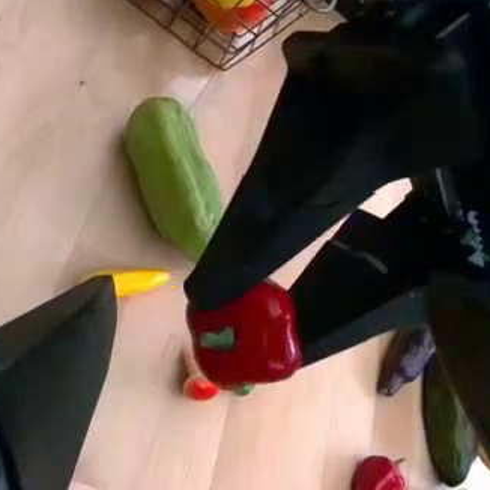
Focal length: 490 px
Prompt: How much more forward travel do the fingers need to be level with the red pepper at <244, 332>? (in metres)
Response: 0.008 metres.

